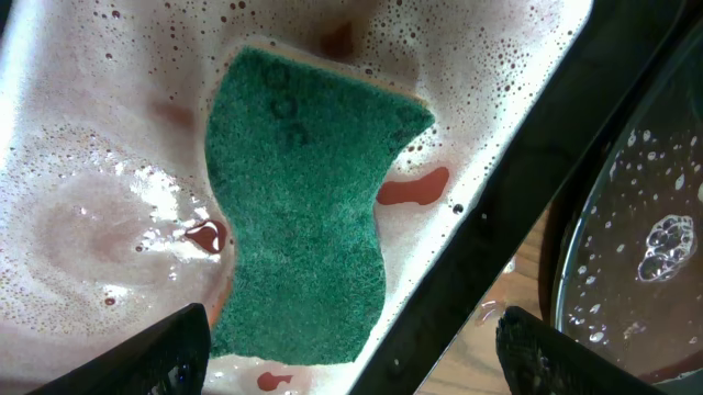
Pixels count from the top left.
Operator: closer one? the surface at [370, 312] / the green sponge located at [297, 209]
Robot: the green sponge located at [297, 209]
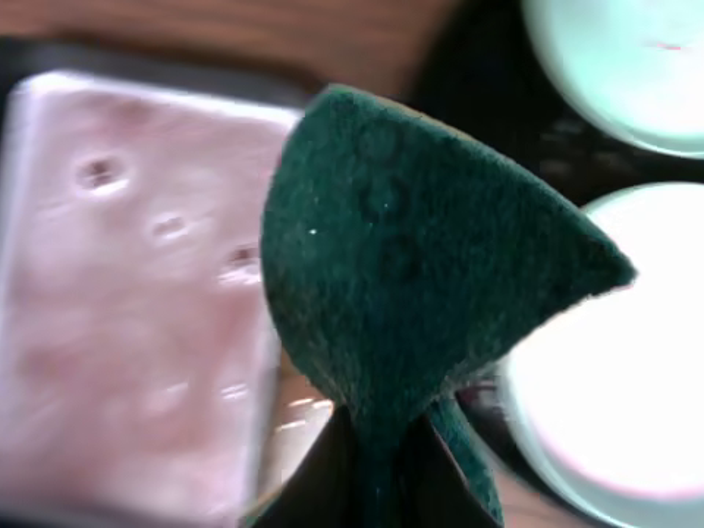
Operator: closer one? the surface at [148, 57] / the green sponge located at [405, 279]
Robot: the green sponge located at [405, 279]
